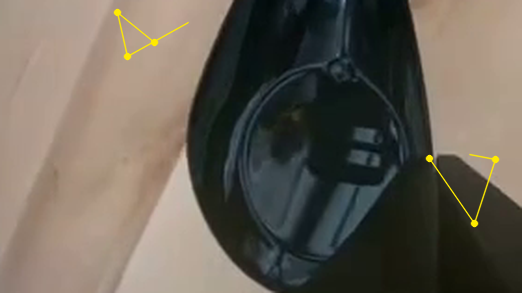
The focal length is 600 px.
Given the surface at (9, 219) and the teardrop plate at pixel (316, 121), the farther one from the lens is the surface at (9, 219).
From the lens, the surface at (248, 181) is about 11.2 centimeters away.
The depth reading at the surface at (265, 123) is 10.8 centimeters.
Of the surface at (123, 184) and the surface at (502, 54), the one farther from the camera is the surface at (123, 184).
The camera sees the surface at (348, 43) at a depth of 9.9 centimeters.
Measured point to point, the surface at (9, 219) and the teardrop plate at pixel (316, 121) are 17.8 centimeters apart.
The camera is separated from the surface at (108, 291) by 24.4 centimeters.
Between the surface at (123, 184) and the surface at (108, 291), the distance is 4.2 centimeters.
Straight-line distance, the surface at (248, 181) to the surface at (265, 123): 1.1 centimeters.
